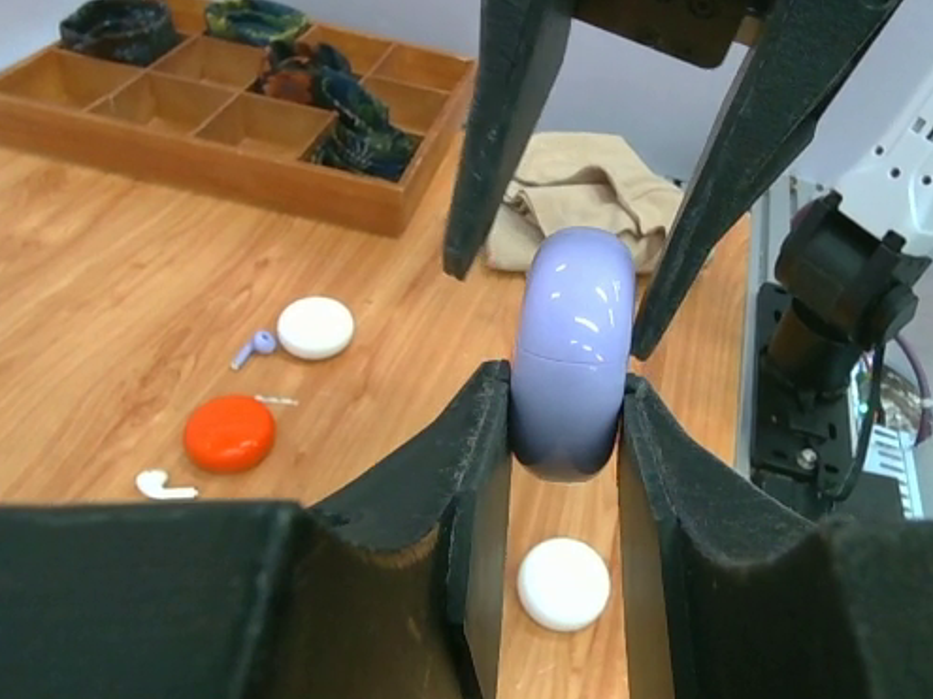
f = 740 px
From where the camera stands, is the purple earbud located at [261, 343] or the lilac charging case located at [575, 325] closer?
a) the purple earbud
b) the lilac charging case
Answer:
b
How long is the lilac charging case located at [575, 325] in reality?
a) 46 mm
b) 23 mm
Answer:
a
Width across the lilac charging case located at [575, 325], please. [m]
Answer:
0.019 m
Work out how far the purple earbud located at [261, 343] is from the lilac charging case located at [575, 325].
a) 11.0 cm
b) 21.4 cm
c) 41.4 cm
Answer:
c
